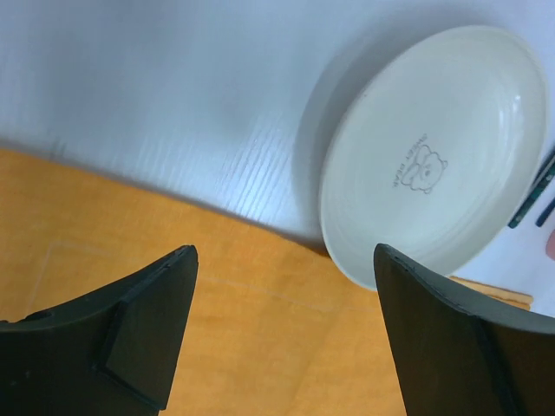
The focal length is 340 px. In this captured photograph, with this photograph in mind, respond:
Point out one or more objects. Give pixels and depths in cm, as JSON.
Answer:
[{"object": "plate", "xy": [434, 165], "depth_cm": 26.3}]

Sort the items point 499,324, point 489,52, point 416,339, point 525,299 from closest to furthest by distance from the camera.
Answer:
point 499,324 < point 416,339 < point 489,52 < point 525,299

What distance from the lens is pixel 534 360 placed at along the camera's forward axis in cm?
5.3

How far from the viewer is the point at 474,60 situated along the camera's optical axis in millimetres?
235

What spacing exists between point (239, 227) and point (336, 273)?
94mm

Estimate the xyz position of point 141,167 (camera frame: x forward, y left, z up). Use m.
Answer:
(0.188, 0.078, 0.023)

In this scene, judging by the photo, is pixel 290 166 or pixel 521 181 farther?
pixel 521 181

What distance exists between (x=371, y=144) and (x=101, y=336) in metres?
0.204

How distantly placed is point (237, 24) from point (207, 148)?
6.7cm

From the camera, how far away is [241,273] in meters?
0.241

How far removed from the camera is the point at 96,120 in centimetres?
17.1

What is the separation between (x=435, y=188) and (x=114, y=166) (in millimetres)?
235

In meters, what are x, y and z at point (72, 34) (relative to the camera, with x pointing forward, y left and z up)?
(0.153, 0.096, 0.080)

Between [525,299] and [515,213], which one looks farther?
[525,299]

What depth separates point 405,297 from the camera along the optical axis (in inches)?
4.31

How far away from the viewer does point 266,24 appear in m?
0.179

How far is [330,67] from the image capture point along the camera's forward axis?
0.202 meters

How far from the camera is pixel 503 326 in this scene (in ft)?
0.201
